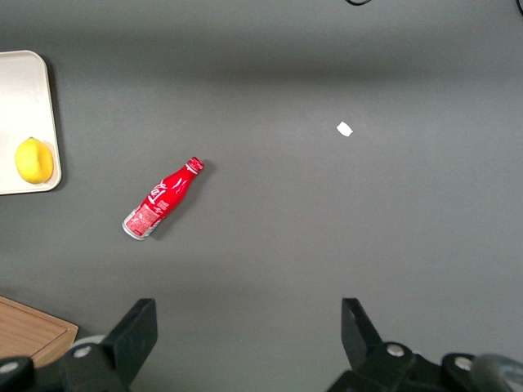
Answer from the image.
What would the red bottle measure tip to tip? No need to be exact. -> 18 cm.
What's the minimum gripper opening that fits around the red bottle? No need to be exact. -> 5 cm.
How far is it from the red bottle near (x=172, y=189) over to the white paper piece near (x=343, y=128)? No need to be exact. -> 32 cm.
